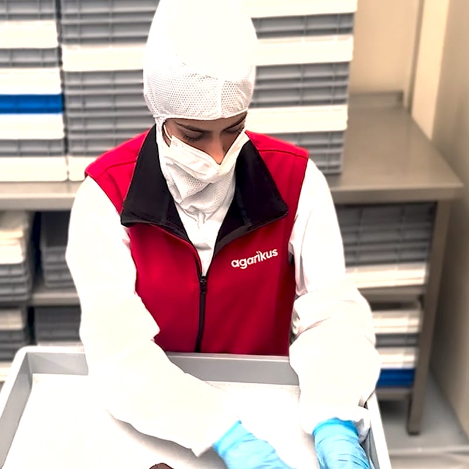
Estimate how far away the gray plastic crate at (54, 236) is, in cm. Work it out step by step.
Opposite edges: (57, 211), (55, 259)
True span ≈ 13.2 cm
Span in pixels = √((57 − 55)² + (259 − 211)²) = 48 px
Focal length ≈ 720 px
Depth = focal length × true span ÷ span in pixels = 720 × 13.2 ÷ 48 = 198.0 cm
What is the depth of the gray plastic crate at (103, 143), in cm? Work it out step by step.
Opposite edges: (67, 136), (140, 132)
True span ≈ 17.9 cm
Span in pixels = √((140 − 67)² + (136 − 132)²) = 73 px
Depth = focal length × true span ÷ span in pixels = 720 × 17.9 ÷ 73 = 176.5 cm
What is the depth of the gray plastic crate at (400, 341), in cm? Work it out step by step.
Opposite edges: (376, 341), (419, 339)
True span ≈ 12.2 cm
Span in pixels = √((419 − 376)² + (341 − 339)²) = 43 px
Depth = focal length × true span ÷ span in pixels = 720 × 12.2 ÷ 43 = 204.3 cm
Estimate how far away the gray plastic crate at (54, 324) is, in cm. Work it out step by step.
Opposite edges: (34, 324), (79, 324)
True span ≈ 12.6 cm
Span in pixels = 79 − 34 = 45 px
Depth = focal length × true span ÷ span in pixels = 720 × 12.6 ÷ 45 = 201.6 cm
